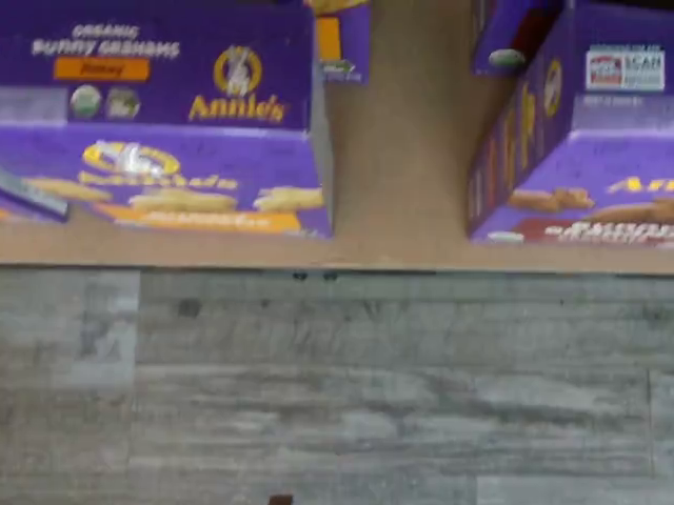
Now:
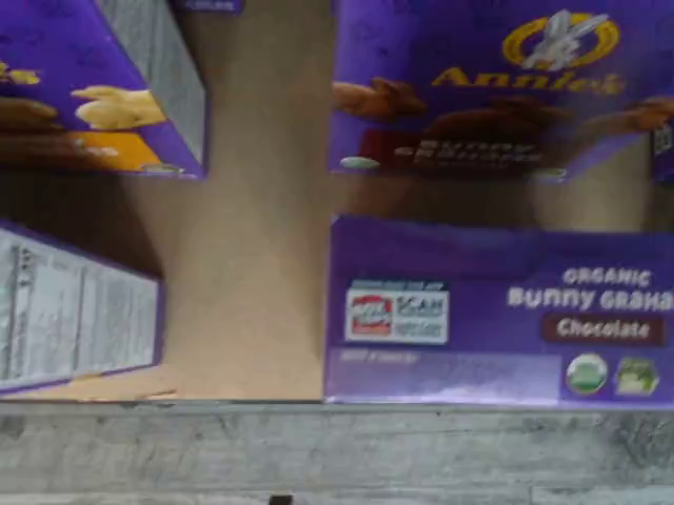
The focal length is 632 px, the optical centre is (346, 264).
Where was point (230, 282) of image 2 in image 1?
[387, 169]
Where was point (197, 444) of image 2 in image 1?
[347, 326]
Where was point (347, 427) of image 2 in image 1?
[477, 314]
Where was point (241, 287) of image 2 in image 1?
[397, 174]
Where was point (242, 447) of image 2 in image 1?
[386, 329]
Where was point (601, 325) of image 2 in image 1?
out of view
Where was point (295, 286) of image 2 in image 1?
[444, 173]
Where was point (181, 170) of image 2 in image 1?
[351, 70]
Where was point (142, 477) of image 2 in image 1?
[300, 352]
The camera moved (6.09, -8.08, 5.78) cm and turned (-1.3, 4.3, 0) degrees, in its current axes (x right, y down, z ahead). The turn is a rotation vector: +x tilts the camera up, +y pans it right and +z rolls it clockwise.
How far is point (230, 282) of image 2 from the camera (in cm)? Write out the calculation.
Same point in image 1: (387, 169)
Lens distortion: small
Corrected for the turn = (387, 169) rotated by (1.3, -4.3, 0) degrees = (340, 154)
Shift in y = 154 - 282 = -128 px
Pixels from centre = 154 - 264 = -110 px
Depth = (focal length · move down - pixels from centre · move ahead) / shift = (632 · (-8.08) - (-110) · 5.78) / (-128) = (-5106.56 - (-635.8)) / (-128) = -4470.76 / (-128) = 34.9 cm
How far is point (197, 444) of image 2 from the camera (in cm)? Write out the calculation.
Same point in image 1: (347, 326)
Lens distortion: small
Corrected for the turn = (347, 326) rotated by (1.3, -4.3, 0) degrees = (300, 312)
Shift in y = 312 - 444 = -132 px
Pixels from centre = 312 - 264 = 48 px
Depth = (focal length · move down - pixels from centre · move ahead) / shift = (632 · (-8.08) - 48 · 5.78) / (-132) = (-5106.56 - 277.44) / (-132) = -5384 / (-132) = 40.8 cm
